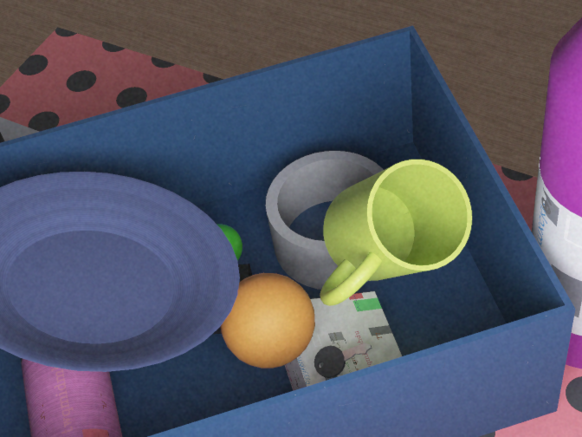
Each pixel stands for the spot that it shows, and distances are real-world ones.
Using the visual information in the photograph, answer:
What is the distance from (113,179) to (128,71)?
0.825 feet

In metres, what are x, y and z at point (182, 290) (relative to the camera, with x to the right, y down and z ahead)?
(-0.069, 0.046, 0.650)

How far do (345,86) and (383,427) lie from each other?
0.265 metres

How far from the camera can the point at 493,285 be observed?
71.7cm

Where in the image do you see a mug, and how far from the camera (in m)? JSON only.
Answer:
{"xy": [404, 223], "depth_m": 0.715}

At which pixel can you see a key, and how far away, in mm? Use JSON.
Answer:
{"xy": [336, 359], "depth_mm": 651}

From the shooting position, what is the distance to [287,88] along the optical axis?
2.444ft

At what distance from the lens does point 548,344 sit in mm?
599

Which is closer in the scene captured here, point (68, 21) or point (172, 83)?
point (172, 83)

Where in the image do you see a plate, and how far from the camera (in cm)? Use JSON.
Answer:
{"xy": [88, 271], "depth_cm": 65.1}

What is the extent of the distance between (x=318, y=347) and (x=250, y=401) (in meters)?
0.066

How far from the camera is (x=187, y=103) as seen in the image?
28.69 inches

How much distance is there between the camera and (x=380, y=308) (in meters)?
0.701

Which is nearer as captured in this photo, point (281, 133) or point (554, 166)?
point (554, 166)

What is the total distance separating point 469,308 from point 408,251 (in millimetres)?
61

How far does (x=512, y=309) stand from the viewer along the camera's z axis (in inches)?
27.07

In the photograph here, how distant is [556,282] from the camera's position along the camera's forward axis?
0.589m

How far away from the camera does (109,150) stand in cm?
74.1

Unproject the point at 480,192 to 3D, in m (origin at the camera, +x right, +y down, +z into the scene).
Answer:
(0.125, -0.017, 0.680)

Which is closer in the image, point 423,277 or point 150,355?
point 150,355
